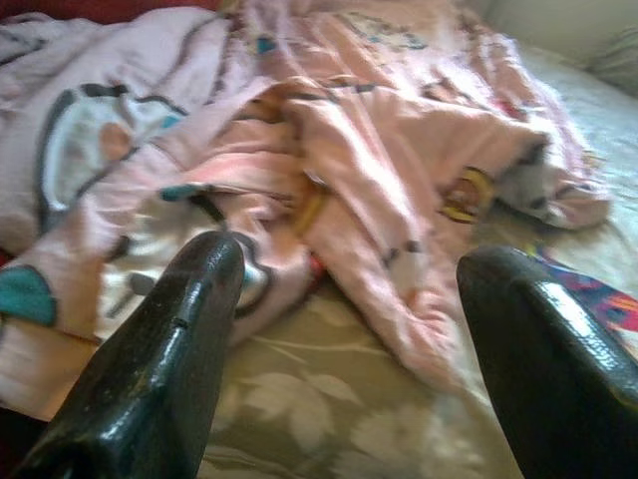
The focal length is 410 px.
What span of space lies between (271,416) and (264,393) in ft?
0.057

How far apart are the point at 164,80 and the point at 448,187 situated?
0.309 meters

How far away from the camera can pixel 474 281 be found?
0.094m

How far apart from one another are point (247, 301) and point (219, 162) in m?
0.122

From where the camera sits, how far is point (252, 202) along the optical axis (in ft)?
1.060

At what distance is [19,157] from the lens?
0.899 ft

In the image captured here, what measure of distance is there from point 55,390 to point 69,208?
4.85 inches

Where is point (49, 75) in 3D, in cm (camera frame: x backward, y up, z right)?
(-31.9, 13.2, -21.3)

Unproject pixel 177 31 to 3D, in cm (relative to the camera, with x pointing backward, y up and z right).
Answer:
(-48.3, 25.3, -16.9)

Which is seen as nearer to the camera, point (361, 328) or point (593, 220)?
point (361, 328)

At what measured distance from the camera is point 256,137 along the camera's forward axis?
0.378m

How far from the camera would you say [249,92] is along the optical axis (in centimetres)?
46.1

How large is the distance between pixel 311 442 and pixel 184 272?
266 millimetres

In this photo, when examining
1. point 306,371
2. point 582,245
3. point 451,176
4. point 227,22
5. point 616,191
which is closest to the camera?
point 306,371

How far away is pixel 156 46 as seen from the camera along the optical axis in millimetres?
418

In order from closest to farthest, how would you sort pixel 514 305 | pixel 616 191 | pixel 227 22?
pixel 514 305, pixel 227 22, pixel 616 191

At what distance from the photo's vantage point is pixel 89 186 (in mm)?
302

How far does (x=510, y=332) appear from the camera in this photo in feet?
0.251

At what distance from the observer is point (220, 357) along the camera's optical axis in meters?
0.086

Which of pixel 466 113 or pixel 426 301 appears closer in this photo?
pixel 426 301

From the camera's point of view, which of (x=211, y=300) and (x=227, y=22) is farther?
(x=227, y=22)

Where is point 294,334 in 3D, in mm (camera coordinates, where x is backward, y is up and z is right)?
(-314, -71, -19)

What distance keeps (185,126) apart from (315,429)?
11.36 inches
